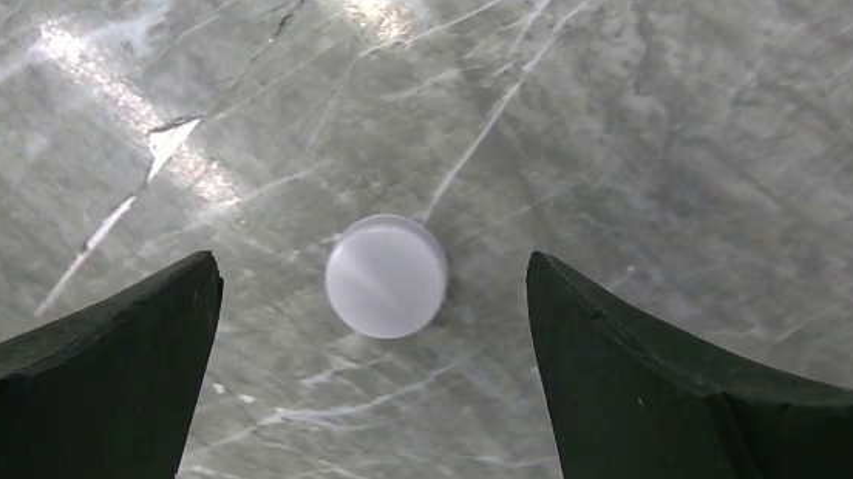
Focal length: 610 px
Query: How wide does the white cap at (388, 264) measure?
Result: 3.9 cm
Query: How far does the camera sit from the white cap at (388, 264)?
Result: 19.5 cm
